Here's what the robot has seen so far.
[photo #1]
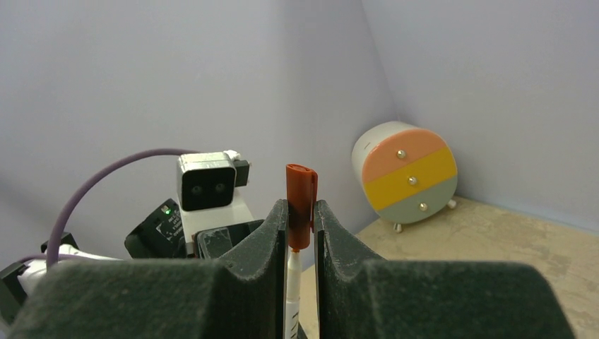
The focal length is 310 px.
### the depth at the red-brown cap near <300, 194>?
Approximately 5.6 inches

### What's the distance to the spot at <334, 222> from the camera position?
Approximately 4.3 inches

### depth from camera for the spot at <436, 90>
Approximately 29.9 inches

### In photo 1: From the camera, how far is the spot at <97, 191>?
Approximately 26.0 inches

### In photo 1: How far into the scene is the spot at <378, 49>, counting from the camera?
Approximately 33.9 inches

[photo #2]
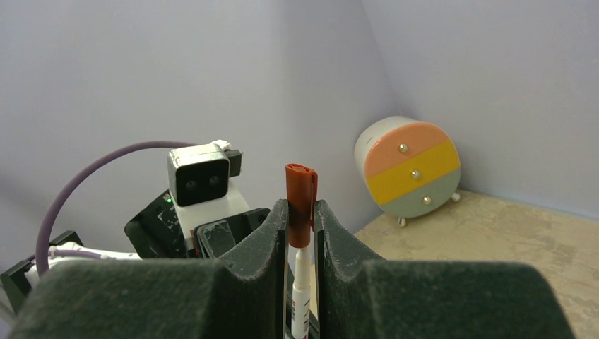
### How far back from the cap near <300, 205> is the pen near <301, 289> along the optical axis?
Approximately 0.9 inches

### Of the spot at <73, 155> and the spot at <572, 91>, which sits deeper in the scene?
The spot at <73, 155>

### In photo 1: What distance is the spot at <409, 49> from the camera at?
Approximately 30.4 inches

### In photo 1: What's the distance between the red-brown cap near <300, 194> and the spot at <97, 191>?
Approximately 27.1 inches

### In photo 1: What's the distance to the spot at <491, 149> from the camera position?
Approximately 27.6 inches

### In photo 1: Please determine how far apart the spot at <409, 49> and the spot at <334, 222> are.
Approximately 30.9 inches

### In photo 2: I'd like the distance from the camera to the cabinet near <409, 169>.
Approximately 29.2 inches

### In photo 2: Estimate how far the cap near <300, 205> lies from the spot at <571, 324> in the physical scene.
Approximately 21.1 inches

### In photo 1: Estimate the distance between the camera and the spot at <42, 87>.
Approximately 23.4 inches

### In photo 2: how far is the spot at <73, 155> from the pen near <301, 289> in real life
Approximately 27.1 inches

